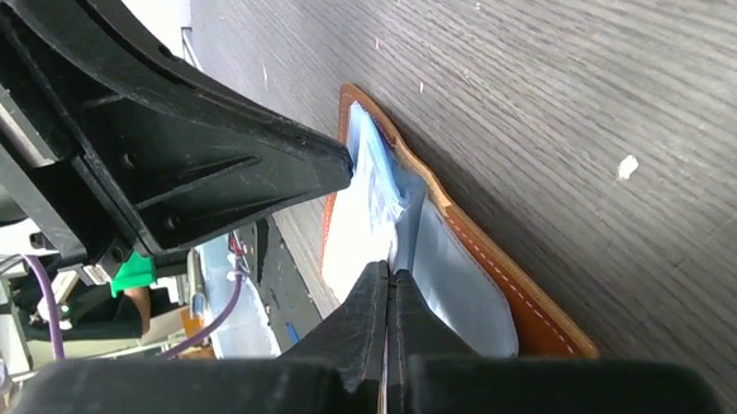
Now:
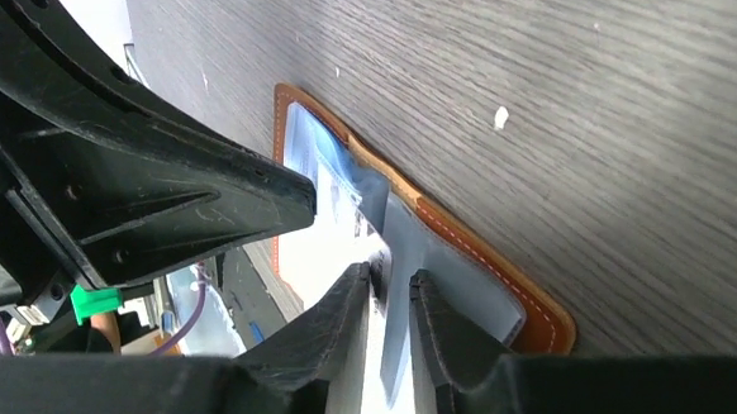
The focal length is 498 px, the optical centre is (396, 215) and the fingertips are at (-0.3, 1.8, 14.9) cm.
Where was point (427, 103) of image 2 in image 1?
[531, 136]
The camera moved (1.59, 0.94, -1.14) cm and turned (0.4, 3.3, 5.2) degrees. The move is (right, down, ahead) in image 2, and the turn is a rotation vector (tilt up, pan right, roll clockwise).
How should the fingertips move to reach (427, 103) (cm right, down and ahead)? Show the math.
Match in image 1: (531, 136)
Lens distortion: small
With the camera's turn undone = (531, 136) rotated by (-0.4, -3.3, -5.2) degrees = (493, 130)
Parallax in x = 493 - 427 = 66 px
Pixels from centre = 493 - 396 = 97 px
Depth = (focal length * move right - pixels from centre * move ahead) / parallax = (498 * 1.59 - 97 * (-1.14)) / 66 = (791.82 - (-110.58)) / 66 = 902.4 / 66 = 13.7 cm
Right of the camera = (x - centre x) * depth / focal length = (427 - 396) * 13.7 / 498 = 0.9 cm
Down from the camera = (y - centre y) * depth / focal length = (103 - 215) * 13.7 / 498 = -3.1 cm
From the fingertips = (right, down, depth) - fingertips = (0.9, -3.1, 13.7) - (-0.3, 1.8, 14.9) = (1.2, -4.9, -1.2) cm
Would closing now pinch that exact spot? no
